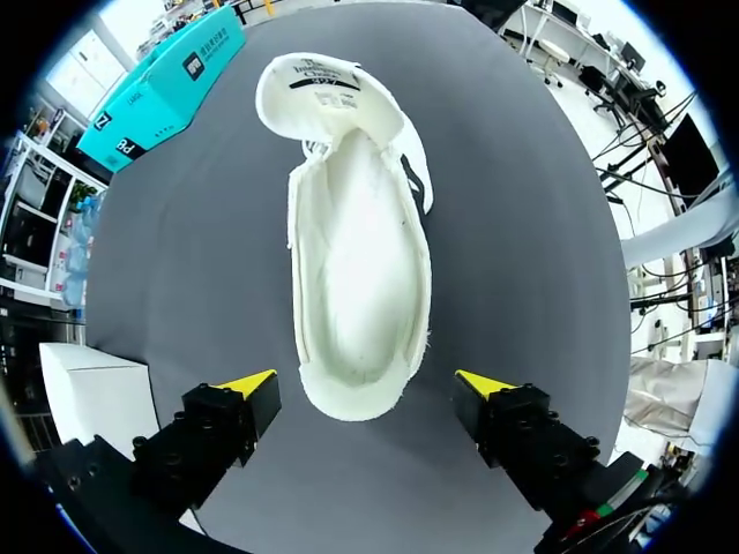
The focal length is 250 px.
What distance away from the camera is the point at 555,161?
22.9cm

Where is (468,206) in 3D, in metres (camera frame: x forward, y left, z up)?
(0.222, -0.102, 0.078)

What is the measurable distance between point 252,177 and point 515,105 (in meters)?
0.392

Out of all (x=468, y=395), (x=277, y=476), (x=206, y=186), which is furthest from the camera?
(x=206, y=186)

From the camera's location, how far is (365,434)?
193mm

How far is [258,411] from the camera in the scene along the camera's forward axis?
76mm

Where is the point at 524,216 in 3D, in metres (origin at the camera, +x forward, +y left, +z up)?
(0.218, -0.171, 0.072)

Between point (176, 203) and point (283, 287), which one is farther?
point (176, 203)

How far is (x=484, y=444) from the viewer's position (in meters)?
0.066

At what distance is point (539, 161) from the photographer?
22.9 centimetres

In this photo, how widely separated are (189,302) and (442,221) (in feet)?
0.934

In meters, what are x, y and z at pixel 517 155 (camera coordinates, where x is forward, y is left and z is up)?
(0.231, -0.188, 0.160)

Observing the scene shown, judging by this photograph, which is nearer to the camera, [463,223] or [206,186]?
[463,223]

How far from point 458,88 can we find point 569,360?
1.277 feet

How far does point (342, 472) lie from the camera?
18.7 cm

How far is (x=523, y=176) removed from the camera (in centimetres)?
22.6

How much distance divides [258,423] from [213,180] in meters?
0.297

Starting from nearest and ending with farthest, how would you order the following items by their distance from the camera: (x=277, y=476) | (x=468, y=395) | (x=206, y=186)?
(x=468, y=395), (x=277, y=476), (x=206, y=186)

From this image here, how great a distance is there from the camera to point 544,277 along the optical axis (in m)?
0.206

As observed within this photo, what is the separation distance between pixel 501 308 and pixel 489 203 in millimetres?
108

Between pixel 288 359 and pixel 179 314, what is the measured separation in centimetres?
15.0

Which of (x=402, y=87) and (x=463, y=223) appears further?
(x=402, y=87)

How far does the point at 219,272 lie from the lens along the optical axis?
225 millimetres
